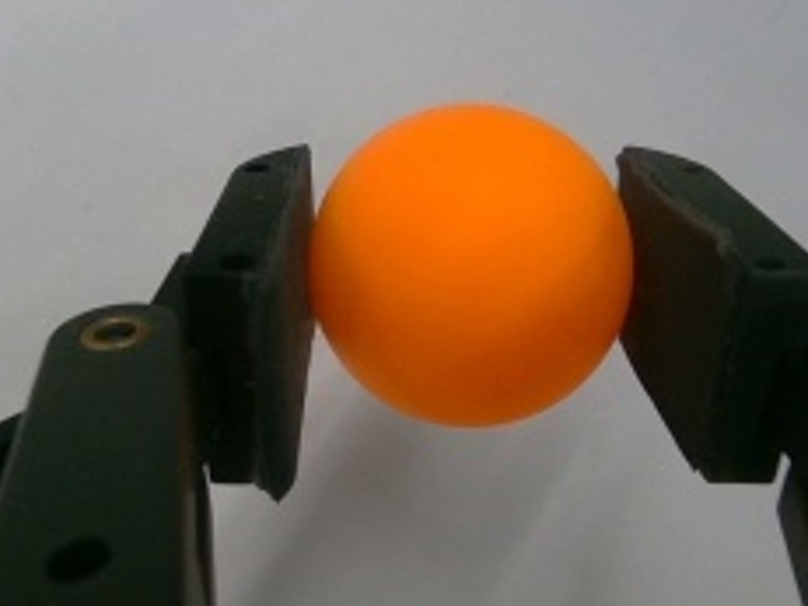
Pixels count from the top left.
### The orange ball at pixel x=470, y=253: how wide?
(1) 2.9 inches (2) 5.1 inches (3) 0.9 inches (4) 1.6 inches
(4) 1.6 inches

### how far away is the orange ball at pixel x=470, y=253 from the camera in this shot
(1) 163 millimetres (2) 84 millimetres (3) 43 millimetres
(2) 84 millimetres

